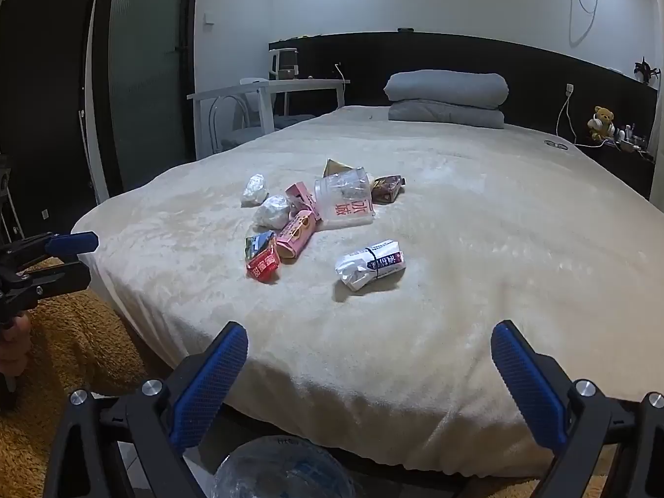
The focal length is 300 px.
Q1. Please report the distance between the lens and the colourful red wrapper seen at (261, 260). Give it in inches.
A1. roughly 13.1 in

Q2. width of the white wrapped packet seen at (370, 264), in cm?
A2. roughly 3.5 cm

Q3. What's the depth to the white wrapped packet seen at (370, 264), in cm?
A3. roughly 31.4 cm

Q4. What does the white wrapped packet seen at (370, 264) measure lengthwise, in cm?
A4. roughly 7.3 cm

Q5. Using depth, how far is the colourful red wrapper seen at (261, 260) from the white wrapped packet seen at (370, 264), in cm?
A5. roughly 12.7 cm

